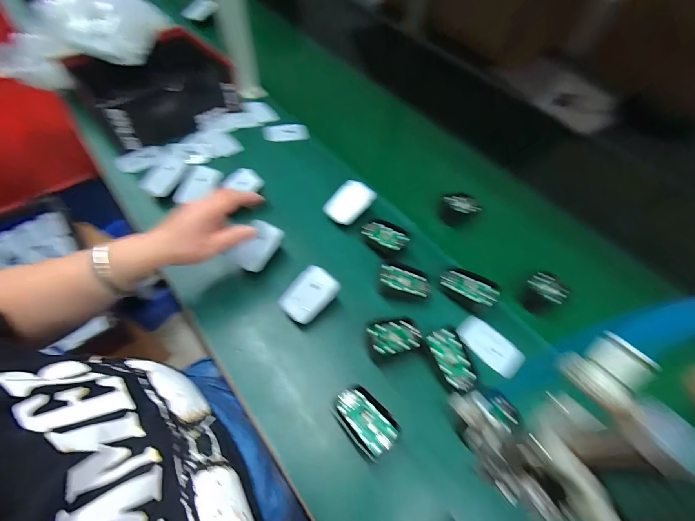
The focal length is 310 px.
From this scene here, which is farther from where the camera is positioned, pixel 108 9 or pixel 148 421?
pixel 108 9

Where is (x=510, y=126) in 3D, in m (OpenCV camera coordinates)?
(0.369, -0.303, 0.710)

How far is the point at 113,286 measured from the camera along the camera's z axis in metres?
0.34

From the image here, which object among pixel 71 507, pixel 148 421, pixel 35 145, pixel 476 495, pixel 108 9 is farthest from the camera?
pixel 35 145

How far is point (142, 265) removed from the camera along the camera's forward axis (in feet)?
1.10

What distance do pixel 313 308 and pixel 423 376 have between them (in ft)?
0.51

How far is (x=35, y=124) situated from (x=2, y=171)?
254 mm

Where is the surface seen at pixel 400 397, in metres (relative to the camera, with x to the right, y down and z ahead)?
(0.063, 0.162, 0.373)

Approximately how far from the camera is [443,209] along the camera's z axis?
1.721 ft

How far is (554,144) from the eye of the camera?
68.3 cm

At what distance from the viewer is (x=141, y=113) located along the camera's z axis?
57.0 cm

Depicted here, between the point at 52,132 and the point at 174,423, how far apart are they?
1.34m

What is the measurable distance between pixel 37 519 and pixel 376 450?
0.25 meters

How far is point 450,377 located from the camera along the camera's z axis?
1.212 ft

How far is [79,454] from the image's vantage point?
183 millimetres

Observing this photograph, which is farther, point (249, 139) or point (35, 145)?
point (35, 145)

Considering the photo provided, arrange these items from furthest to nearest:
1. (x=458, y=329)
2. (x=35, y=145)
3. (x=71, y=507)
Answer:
(x=35, y=145) → (x=458, y=329) → (x=71, y=507)

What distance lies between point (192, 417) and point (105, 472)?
78 mm

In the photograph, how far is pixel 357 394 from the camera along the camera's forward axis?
35.3 centimetres

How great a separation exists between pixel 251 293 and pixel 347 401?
0.669 feet

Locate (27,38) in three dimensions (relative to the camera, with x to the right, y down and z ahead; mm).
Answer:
(-559, -387, 549)

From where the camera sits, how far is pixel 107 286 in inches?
13.13
